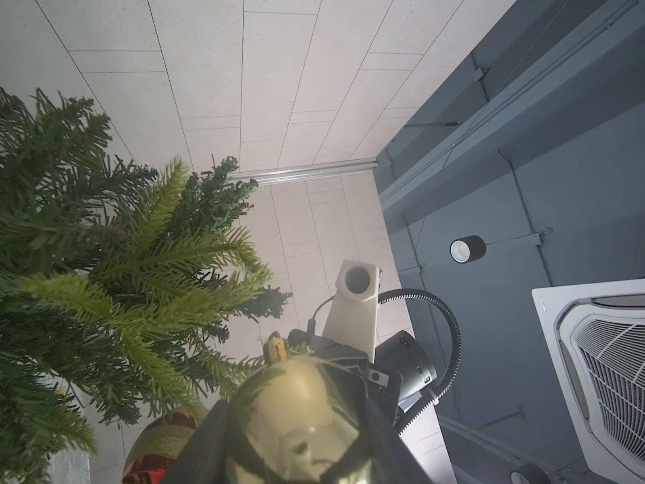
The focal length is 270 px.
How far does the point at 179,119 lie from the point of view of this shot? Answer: 57 cm
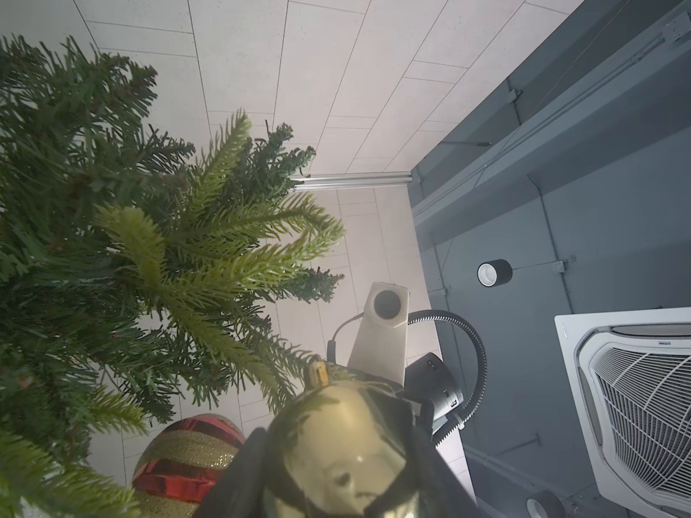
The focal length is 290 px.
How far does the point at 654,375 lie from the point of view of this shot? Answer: 141 cm
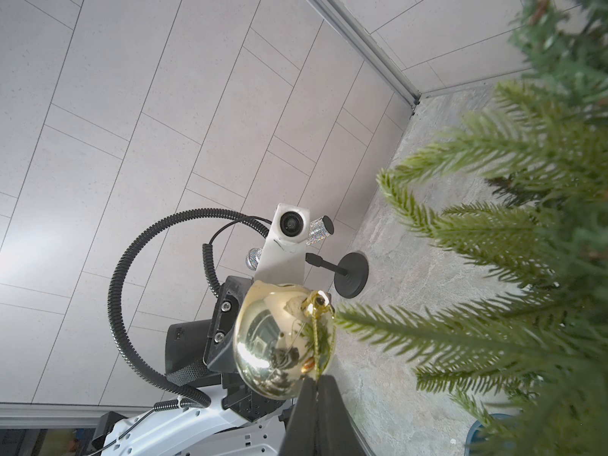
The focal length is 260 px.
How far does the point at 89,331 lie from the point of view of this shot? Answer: 60 cm
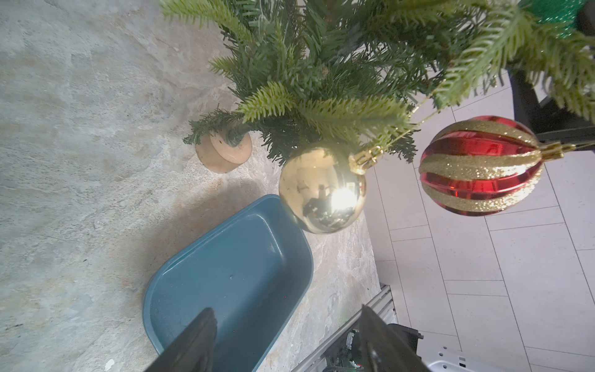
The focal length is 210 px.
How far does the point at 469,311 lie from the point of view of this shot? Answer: 60 cm
